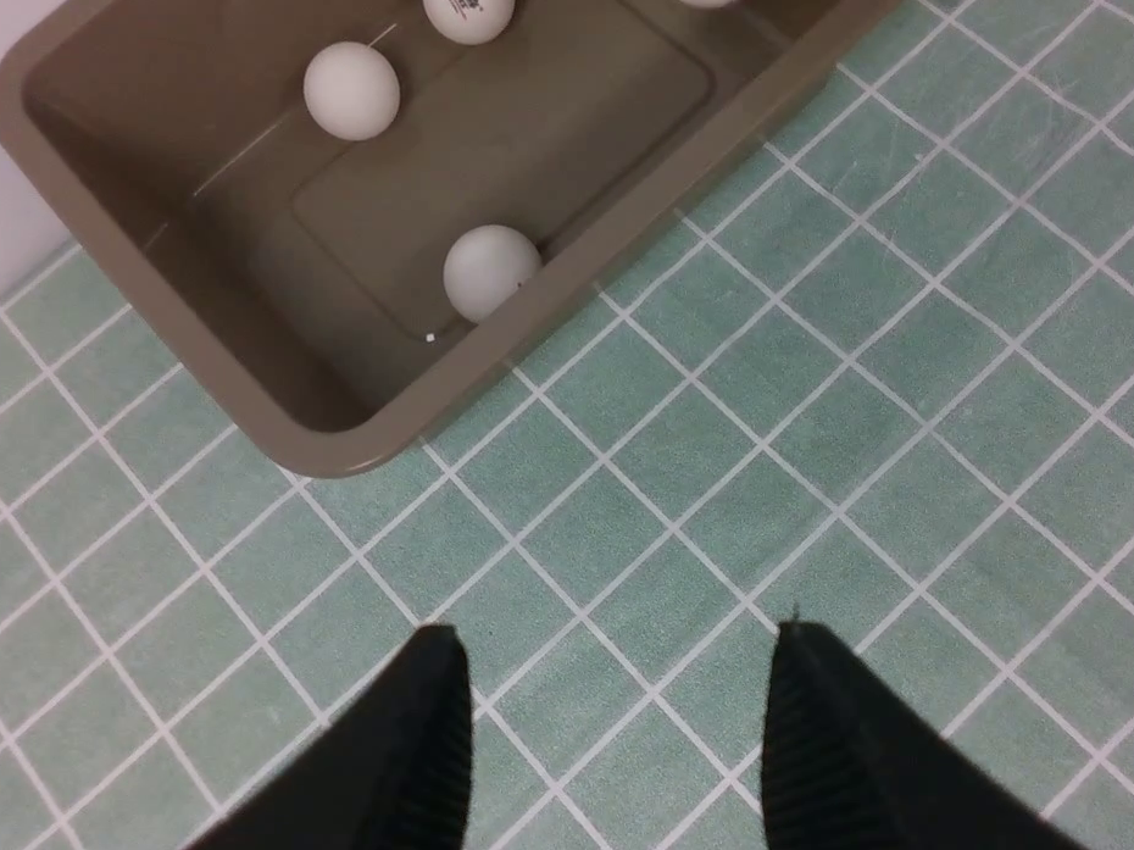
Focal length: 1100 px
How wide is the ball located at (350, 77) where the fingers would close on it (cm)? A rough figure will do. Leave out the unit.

4

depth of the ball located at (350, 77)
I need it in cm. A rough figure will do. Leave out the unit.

45

